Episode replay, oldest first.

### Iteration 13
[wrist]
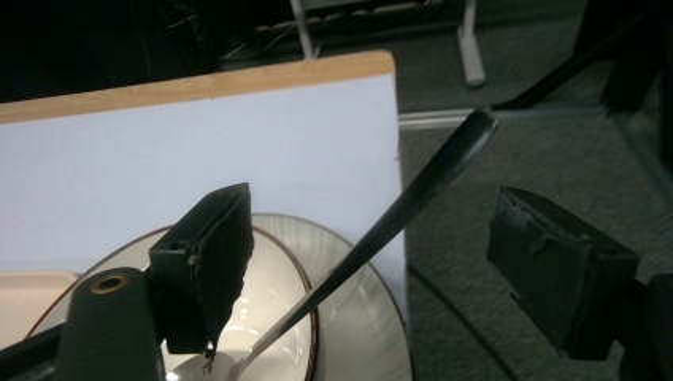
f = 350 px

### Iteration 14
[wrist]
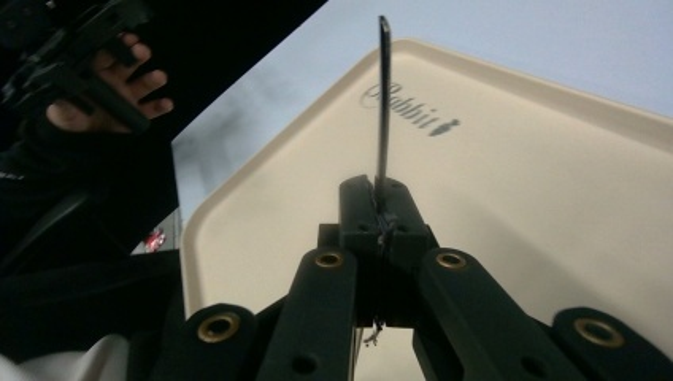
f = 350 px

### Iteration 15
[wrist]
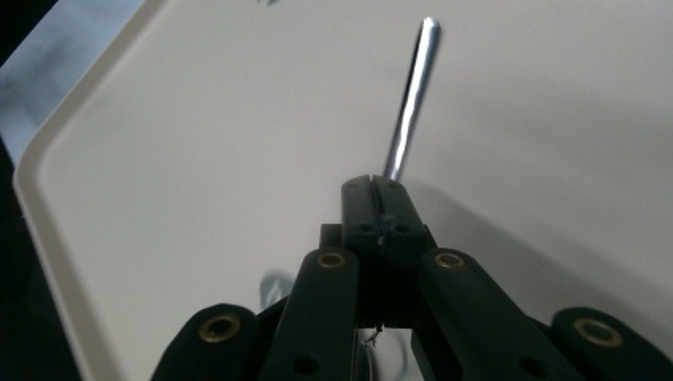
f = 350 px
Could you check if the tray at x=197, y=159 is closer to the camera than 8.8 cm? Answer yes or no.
No.
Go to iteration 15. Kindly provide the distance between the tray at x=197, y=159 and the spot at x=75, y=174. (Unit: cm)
~12.0 cm.
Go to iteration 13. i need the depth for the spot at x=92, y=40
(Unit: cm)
~128.1 cm.
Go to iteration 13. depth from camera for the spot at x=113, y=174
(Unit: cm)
~32.5 cm.
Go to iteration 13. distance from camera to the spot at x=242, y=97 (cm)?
~37.4 cm.
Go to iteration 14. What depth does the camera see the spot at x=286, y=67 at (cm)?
~42.7 cm.
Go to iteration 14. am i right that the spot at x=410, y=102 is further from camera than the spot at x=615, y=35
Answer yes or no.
Yes.
